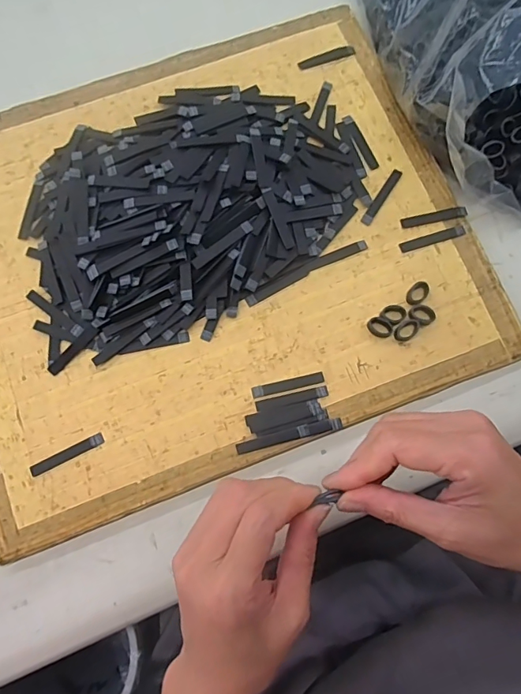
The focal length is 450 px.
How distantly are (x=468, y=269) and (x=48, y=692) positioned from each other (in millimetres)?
1020

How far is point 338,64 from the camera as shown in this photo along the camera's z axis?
17.17 inches

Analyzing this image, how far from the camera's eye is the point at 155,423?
36.7 cm

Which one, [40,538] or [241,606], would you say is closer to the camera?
[241,606]

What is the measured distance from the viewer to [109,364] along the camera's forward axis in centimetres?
37.6

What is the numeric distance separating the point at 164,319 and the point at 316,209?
0.166 m

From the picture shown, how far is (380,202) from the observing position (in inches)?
15.98

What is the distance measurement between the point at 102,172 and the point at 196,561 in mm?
330

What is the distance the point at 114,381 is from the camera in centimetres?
37.4

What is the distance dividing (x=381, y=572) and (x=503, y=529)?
195 millimetres

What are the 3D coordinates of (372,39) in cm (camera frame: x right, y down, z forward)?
(11.2, -30.8, 44.7)

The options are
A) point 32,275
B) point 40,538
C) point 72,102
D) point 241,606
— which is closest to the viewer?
point 241,606

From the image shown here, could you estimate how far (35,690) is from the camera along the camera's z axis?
82.1 cm

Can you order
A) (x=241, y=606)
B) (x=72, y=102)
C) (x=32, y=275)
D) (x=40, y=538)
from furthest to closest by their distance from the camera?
(x=72, y=102)
(x=32, y=275)
(x=40, y=538)
(x=241, y=606)

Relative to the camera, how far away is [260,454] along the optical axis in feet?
1.190

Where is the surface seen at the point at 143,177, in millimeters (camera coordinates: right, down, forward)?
(-101, -146, 384)

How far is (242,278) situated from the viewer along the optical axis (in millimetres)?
377

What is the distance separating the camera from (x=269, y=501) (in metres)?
0.229

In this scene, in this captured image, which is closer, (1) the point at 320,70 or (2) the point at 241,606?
(2) the point at 241,606

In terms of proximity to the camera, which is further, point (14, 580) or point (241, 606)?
point (14, 580)

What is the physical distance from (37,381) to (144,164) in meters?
0.208

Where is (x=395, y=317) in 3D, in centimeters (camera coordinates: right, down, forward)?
(11.6, -2.5, 38.2)

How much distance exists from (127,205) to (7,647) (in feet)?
1.199
